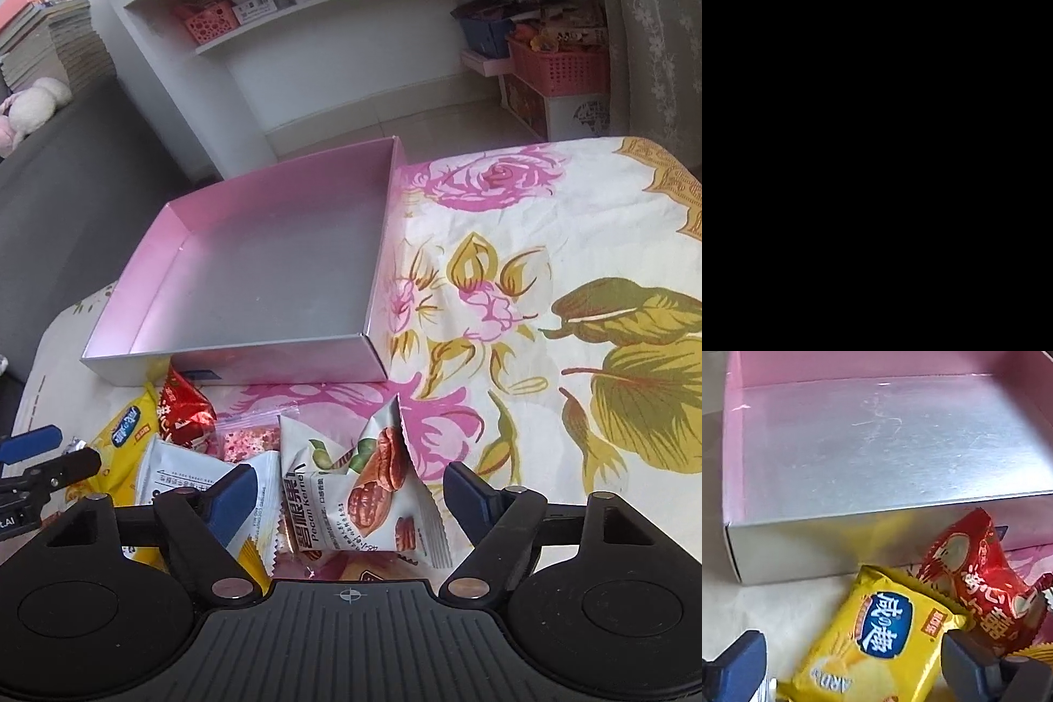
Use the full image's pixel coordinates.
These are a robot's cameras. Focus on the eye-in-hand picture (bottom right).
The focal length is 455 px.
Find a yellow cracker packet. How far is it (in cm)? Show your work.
Location: (875, 662)
Edges: (825, 627), (929, 692)
Span in pixels = √((929 − 825)² + (692 − 627)²) = 123 px
Actual span ≈ 5.3 cm
Distance from the camera = focal length × actual span ÷ span in pixels = 455 × 5.3 ÷ 123 = 19.6 cm
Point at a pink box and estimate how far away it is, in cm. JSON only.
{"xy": [917, 461], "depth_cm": 30.0}
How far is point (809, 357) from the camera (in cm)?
34.2
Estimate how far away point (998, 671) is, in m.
0.101
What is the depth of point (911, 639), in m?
0.194
